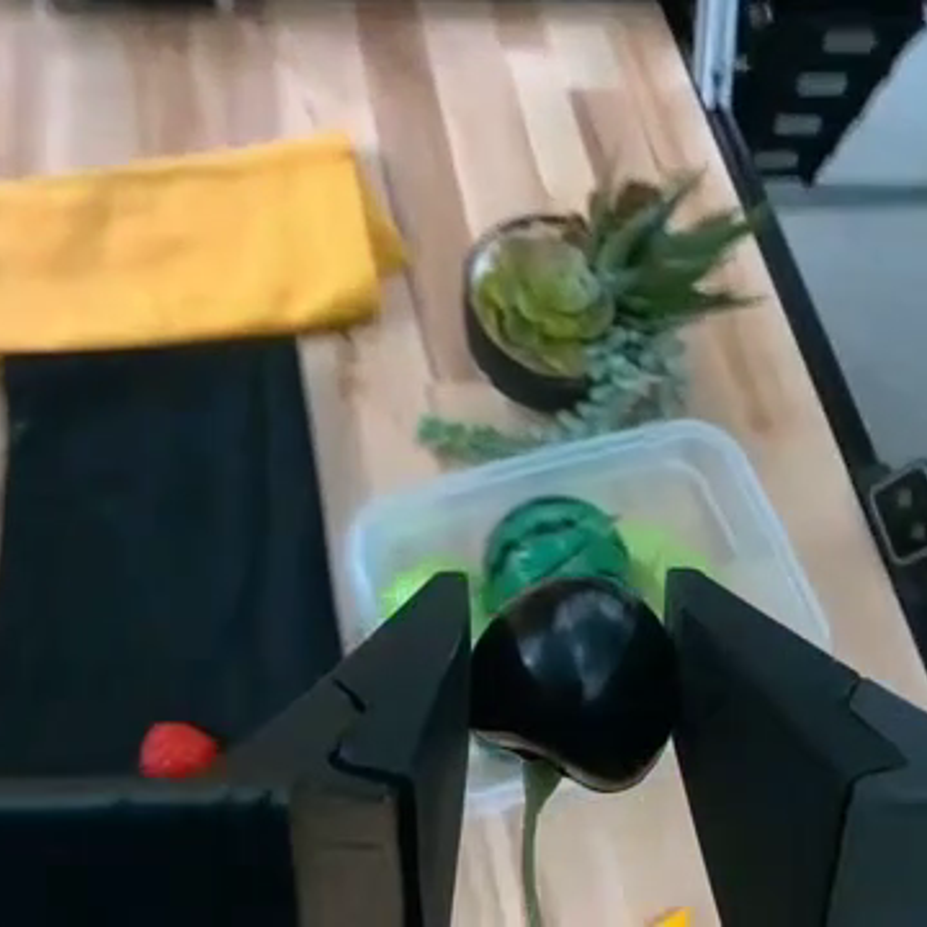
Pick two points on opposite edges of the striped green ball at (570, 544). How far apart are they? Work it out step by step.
Physical size ≈ 5.7 cm
Edge pixels: (482, 562), (621, 535)
Size in the image = √((621 - 482)² + (562 - 535)²) = 142 px
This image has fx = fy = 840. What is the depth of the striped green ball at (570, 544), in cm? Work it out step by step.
Distance = focal length · physical size / size in the image = 840 · 5.7 / 142 = 33.7 cm
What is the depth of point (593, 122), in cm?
55.1
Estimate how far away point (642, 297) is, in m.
0.38
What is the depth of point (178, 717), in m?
0.34
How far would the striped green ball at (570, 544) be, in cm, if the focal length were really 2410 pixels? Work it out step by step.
Distance = focal length · physical size / size in the image = 2410 · 5.7 / 142 = 96.7 cm
